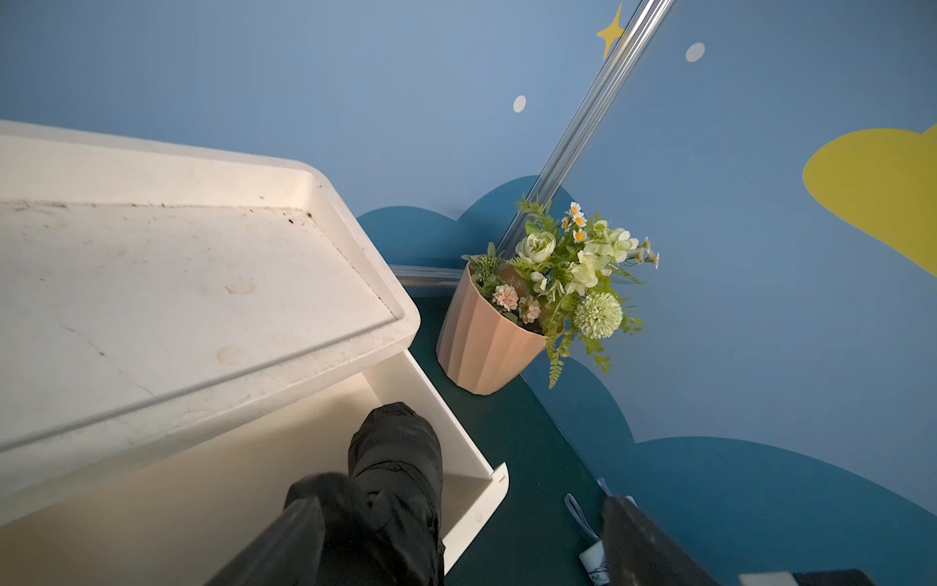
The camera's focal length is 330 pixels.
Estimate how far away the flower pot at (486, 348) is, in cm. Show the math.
Real span: about 14.9 cm
Edges: (447, 312), (516, 375)
Span in the image = sqrt((516 - 447)^2 + (375 - 312)^2) = 93 px
Depth = focal length * real span / span in the image = 330 * 14.9 / 93 = 52.9 cm
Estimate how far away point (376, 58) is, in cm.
38.8
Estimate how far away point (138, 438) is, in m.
0.14
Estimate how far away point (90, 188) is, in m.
0.21
